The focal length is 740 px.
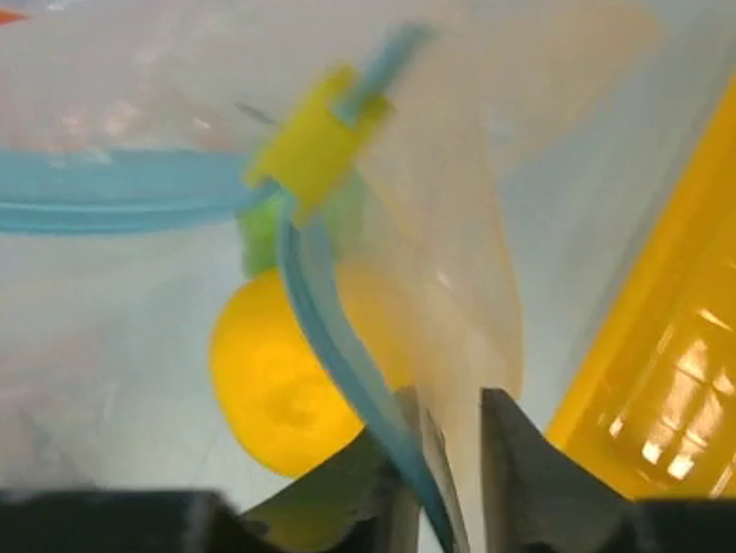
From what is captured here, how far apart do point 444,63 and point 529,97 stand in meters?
0.056

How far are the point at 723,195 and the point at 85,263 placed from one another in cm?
45.1

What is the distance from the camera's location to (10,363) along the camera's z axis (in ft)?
2.023

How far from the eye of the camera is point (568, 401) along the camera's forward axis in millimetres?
328

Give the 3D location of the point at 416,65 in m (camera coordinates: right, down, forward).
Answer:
(0.029, -0.122, 0.433)

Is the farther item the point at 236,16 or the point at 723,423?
the point at 236,16

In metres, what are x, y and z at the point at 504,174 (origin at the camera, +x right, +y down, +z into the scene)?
(0.077, -0.056, 0.408)

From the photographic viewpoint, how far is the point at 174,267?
1.773 feet

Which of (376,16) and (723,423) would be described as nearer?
(723,423)

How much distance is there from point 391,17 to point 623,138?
0.158 m

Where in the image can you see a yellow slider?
[310, 138]

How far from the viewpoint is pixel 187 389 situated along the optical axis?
536 millimetres

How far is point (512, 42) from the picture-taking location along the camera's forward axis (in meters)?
0.407

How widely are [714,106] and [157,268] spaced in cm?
38.3

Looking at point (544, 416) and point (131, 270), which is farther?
point (131, 270)

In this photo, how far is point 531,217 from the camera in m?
0.398

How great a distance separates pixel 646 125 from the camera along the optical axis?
36.7cm

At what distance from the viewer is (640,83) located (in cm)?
37.0
